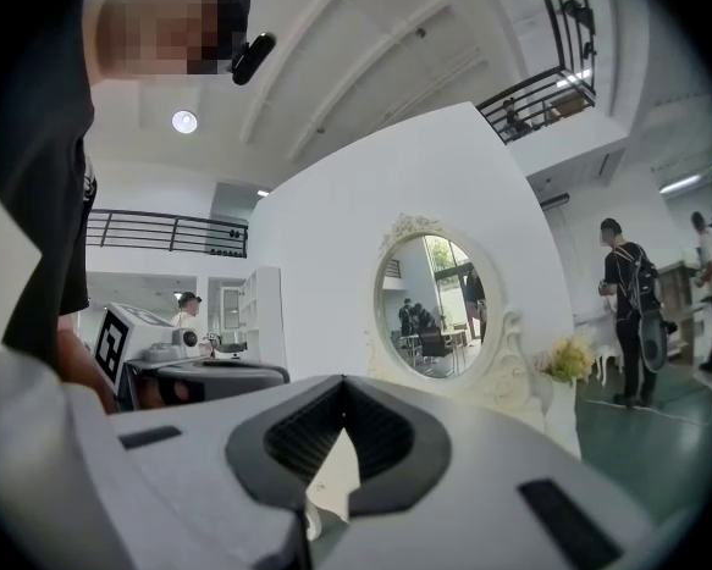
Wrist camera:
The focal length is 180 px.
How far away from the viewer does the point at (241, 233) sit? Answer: around 354.5 cm
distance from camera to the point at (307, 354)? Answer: around 135.3 cm
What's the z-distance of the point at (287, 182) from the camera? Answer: around 195.2 cm
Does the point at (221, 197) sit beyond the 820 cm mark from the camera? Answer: no
